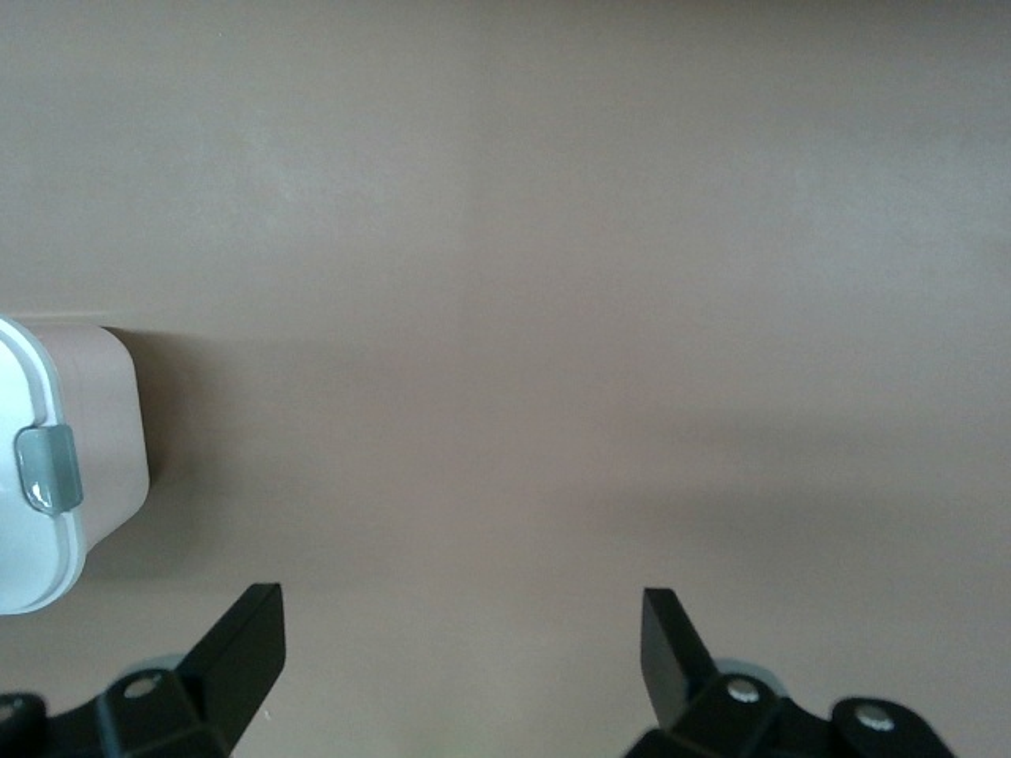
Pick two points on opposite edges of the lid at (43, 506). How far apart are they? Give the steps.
Actual size ≈ 20.0 cm
Edges: (43, 348), (43, 605)
Size in the image = 605 − 348 = 257 px
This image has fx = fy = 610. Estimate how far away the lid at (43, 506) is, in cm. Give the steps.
Distance from the camera = focal length × actual size ÷ size in the image = 610 × 20.0 ÷ 257 = 47.5 cm
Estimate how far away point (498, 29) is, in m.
0.53
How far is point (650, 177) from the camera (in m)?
0.54
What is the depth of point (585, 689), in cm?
62.9
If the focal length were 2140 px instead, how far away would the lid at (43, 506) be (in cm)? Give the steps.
Distance from the camera = focal length × actual size ÷ size in the image = 2140 × 20.0 ÷ 257 = 166.5 cm
